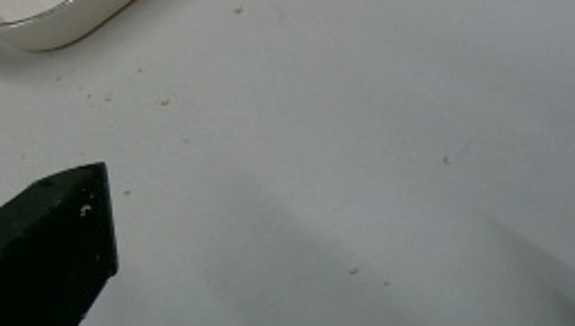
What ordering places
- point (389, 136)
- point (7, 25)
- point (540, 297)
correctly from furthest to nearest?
point (7, 25)
point (389, 136)
point (540, 297)

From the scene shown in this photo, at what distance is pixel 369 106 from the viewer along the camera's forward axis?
0.139 m

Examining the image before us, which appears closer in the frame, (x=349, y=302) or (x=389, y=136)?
(x=349, y=302)

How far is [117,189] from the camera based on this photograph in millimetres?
138

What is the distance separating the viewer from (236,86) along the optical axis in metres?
0.151

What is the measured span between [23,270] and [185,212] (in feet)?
0.210

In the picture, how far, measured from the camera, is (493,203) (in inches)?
4.59

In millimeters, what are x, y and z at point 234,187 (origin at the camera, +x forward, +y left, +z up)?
(132, 14, -7)

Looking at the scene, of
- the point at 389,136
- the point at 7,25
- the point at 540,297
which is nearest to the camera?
the point at 540,297

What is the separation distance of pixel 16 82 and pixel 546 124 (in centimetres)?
16.8

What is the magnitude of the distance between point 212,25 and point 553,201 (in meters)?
0.119

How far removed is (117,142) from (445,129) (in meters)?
0.095

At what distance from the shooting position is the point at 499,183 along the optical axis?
0.119 m

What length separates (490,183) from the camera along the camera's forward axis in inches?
4.71

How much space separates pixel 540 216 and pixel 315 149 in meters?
0.058

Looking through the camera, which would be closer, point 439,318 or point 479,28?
point 439,318

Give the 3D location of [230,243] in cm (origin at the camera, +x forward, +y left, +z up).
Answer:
(12.3, 1.4, -2.0)

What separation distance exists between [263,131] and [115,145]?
4.5 cm

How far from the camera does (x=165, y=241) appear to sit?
0.415 feet

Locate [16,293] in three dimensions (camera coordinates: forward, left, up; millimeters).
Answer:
(65, 36, -17)

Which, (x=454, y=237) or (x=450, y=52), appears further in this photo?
(x=450, y=52)

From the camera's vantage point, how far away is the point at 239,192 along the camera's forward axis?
0.429ft

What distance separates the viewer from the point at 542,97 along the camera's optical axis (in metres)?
0.130
